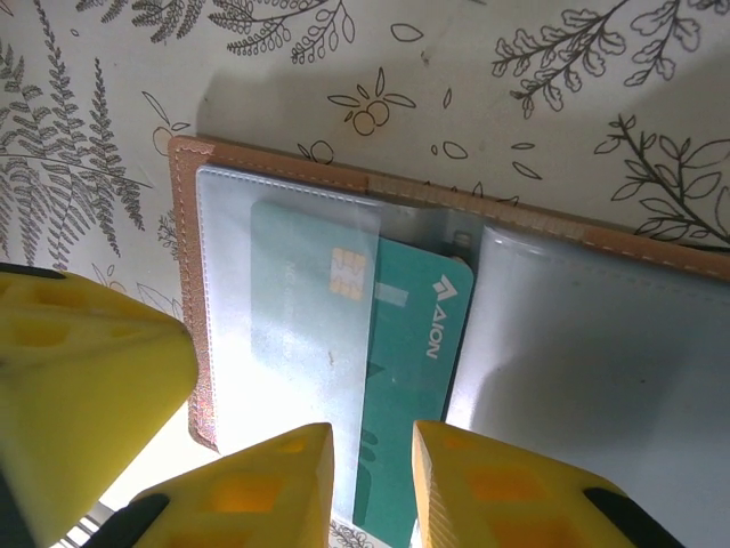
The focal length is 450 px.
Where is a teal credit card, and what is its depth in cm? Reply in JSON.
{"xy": [422, 285], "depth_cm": 9.0}
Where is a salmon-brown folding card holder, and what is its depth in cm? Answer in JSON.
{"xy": [556, 336], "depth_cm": 8.3}
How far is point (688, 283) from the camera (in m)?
0.072
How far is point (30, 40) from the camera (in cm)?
13.5
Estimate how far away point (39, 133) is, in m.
0.150
